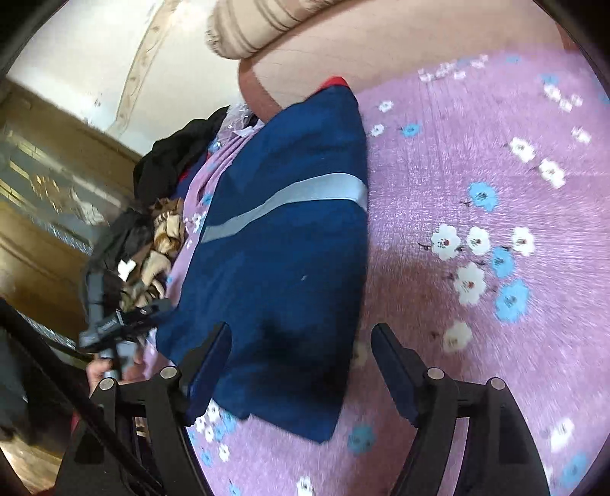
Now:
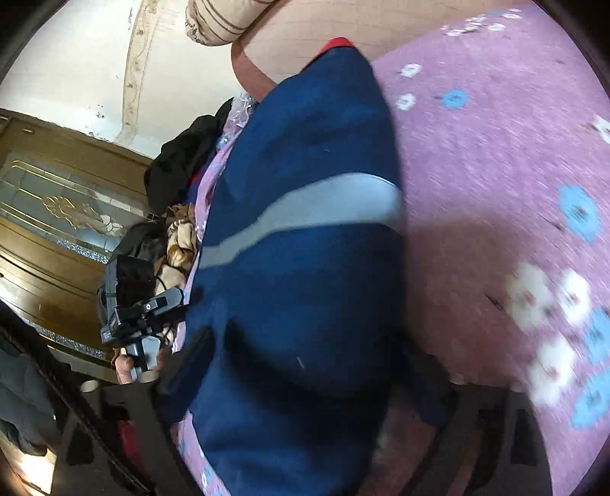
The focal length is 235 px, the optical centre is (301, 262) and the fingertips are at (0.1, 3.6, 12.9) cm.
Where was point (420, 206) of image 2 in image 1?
[378, 197]
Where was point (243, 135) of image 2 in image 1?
[253, 140]
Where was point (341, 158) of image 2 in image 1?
[330, 164]
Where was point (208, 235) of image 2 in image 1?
[211, 217]
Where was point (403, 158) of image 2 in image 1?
[370, 168]
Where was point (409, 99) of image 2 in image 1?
[380, 128]
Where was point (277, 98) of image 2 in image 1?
[288, 115]
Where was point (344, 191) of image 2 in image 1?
[330, 183]
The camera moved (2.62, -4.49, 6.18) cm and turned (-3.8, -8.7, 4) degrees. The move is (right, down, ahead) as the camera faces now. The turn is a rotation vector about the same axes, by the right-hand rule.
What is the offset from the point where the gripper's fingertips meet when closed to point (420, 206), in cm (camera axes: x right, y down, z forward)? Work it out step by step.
Same point in image 1: (378, 197)
Lens distortion: noticeable, but triangulation still works here
Corrected for the turn = (378, 197) rotated by (3.8, 8.7, -4) degrees = (416, 168)
Parallax in y = 168 - 206 = -38 px
Pixels from centre = 168 - 262 = -94 px
Depth = (focal length · move down - pixels from centre · move ahead) / parallax = (235 · (-4.49) - (-94) · 6.18) / (-38) = (-1055.15 - (-580.92)) / (-38) = -474.23 / (-38) = 12.5 cm
Right of the camera ≈ 7.1 cm
Down from the camera ≈ -3.4 cm
From the fingertips = (right, down, depth) - fingertips = (7.1, -3.4, 12.5) - (0.1, 3.6, 12.9) = (7.0, -7.0, -0.4) cm
Would closing now pinch that exact spot? no
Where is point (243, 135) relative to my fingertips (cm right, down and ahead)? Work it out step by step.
Same point in image 1: (253, 140)
Lens distortion: noticeable, but triangulation still works here
Corrected for the turn = (253, 140) rotated by (3.8, 8.7, -4) degrees = (279, 125)
Parallax in x = 279 - 243 = 36 px
Pixels from centre = 279 - 301 = -22 px
Depth = (focal length · move right - pixels from centre · move ahead) / parallax = (235 · 2.62 - (-22) · 6.18) / 36 = (615.7 - (-135.96)) / 36 = 751.66 / 36 = 20.9 cm
Right of the camera ≈ -5.8 cm
Down from the camera ≈ -13.0 cm
From the fingertips = (right, down, depth) - fingertips = (-5.8, -13.0, 20.9) - (0.1, 3.6, 12.9) = (-5.9, -16.6, 8.0) cm
Would closing now pinch that exact spot? no
